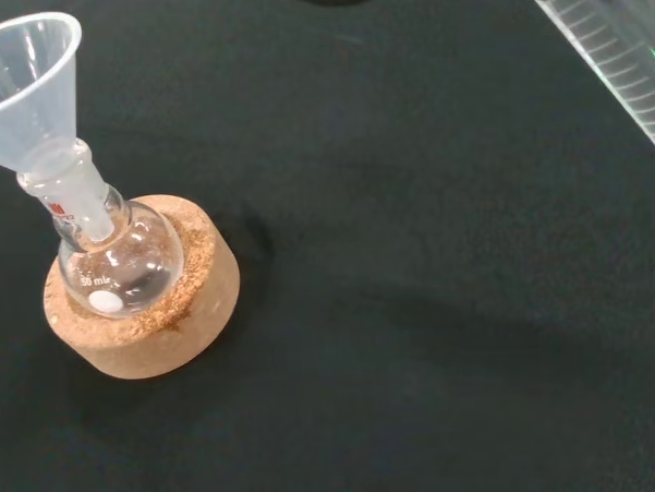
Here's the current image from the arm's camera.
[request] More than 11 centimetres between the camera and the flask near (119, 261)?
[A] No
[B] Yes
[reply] B
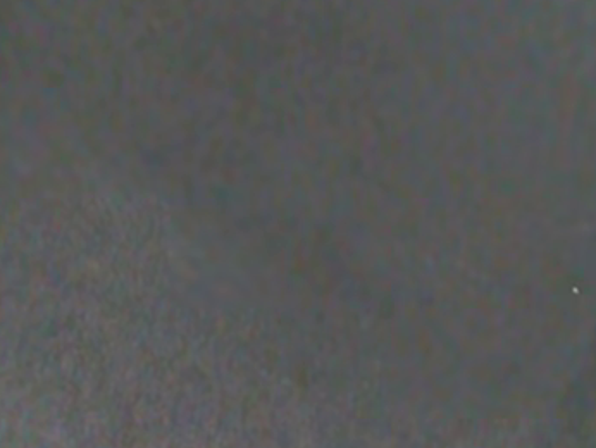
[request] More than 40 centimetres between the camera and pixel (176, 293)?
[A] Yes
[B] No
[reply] B
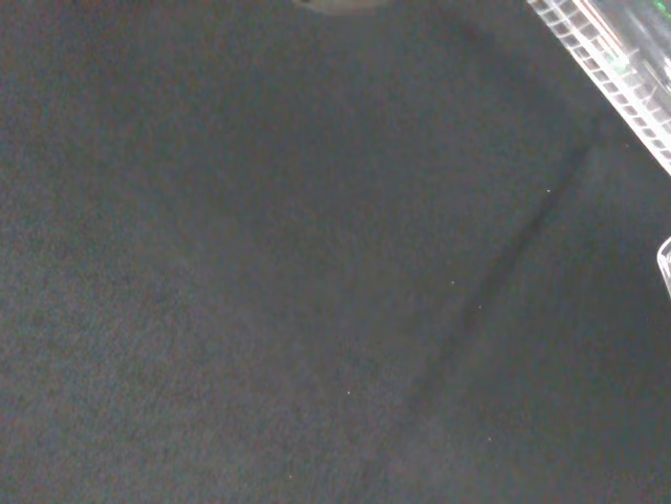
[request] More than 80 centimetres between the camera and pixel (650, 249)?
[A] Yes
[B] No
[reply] B
